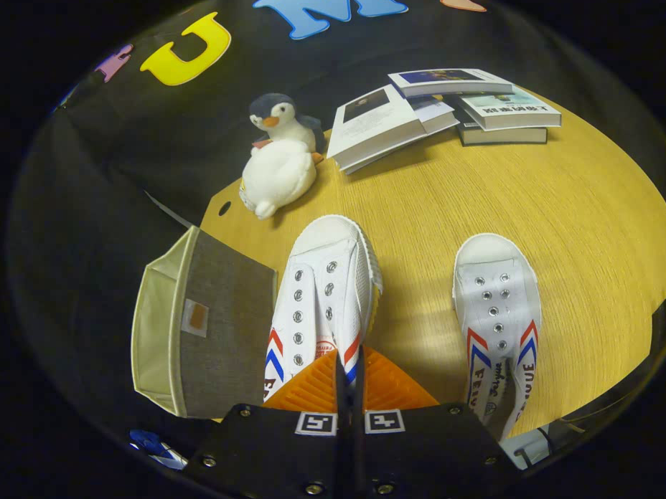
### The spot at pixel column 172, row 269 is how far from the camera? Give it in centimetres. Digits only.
34.0

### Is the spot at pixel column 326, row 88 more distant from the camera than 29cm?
yes

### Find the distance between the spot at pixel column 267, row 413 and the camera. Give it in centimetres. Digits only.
6.3

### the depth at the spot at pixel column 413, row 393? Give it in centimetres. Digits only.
8.0

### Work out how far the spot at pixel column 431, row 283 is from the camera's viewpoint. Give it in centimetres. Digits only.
26.1

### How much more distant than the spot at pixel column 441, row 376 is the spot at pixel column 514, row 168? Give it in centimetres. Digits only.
5.3

